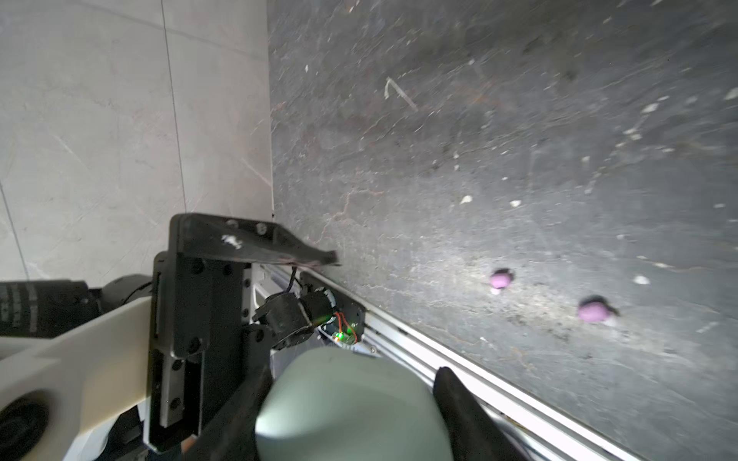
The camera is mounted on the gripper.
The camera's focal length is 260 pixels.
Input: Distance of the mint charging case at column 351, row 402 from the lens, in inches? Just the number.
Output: 2.8
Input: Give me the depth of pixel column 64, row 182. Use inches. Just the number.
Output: 18.2
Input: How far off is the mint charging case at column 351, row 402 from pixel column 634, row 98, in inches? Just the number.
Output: 11.8
